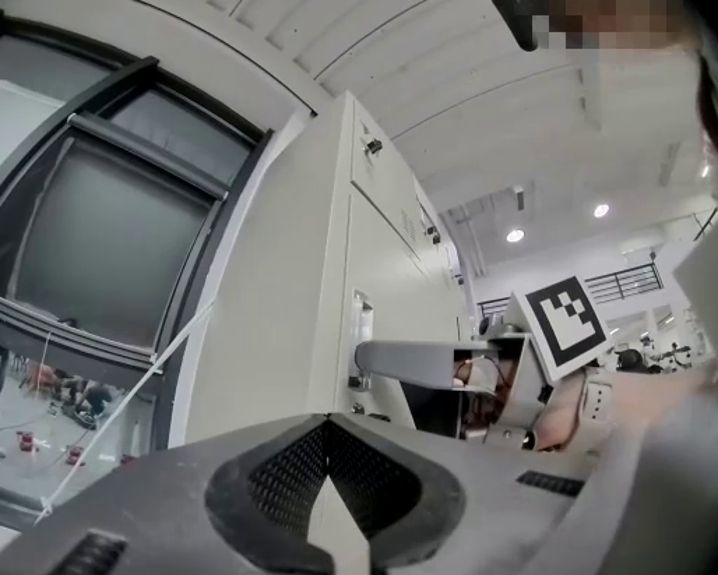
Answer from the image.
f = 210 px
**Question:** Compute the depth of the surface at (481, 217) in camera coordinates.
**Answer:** roughly 490.1 centimeters

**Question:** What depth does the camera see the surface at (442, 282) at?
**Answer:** roughly 62.3 centimeters

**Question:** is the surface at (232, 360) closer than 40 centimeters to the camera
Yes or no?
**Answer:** yes

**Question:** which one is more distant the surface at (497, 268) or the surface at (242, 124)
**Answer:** the surface at (497, 268)

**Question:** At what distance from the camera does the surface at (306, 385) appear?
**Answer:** roughly 15.8 centimeters

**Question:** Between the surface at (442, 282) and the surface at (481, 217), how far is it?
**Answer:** roughly 539.7 centimeters

